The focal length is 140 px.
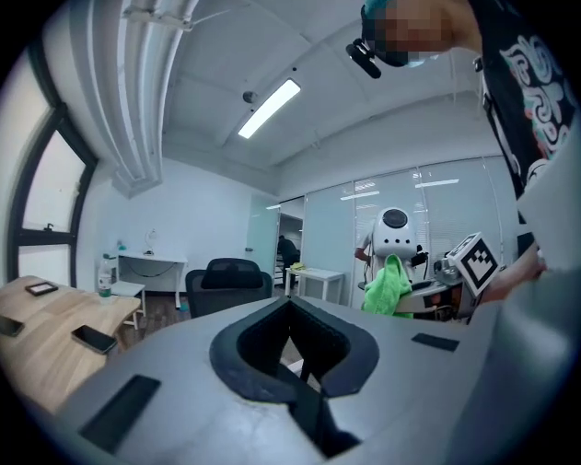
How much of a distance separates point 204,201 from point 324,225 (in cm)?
274.9

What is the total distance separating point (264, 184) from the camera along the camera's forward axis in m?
4.047

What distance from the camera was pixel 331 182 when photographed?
3175 millimetres

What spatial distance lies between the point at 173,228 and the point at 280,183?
3.262 metres

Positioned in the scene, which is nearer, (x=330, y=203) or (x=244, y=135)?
(x=244, y=135)

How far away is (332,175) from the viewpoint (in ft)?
10.355

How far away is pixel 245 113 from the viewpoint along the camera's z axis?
227.5 centimetres

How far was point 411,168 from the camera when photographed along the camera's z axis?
2001mm

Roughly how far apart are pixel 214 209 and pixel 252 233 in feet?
3.733

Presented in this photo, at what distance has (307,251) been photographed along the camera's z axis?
3.302m

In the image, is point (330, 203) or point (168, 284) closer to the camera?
point (168, 284)

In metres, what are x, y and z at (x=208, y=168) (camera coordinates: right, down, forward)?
(-1.937, -1.521, 2.849)

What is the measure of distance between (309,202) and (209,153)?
282.4 cm

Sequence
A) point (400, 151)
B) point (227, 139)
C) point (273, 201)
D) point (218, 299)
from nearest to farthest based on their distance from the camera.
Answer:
point (218, 299) → point (400, 151) → point (227, 139) → point (273, 201)

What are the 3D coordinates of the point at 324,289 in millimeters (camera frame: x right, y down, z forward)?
(532, 899, 2062)

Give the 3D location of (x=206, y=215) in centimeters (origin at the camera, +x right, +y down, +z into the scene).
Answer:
(-183.9, -38.3, 278.7)

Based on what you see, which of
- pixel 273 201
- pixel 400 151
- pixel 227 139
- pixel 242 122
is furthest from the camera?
pixel 273 201

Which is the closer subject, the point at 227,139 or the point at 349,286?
the point at 349,286

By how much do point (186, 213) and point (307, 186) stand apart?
2972 millimetres

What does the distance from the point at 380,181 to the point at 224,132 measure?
3616mm

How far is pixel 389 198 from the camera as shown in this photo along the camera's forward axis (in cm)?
225.5

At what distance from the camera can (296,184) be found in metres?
3.920

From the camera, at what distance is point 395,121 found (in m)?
2.106
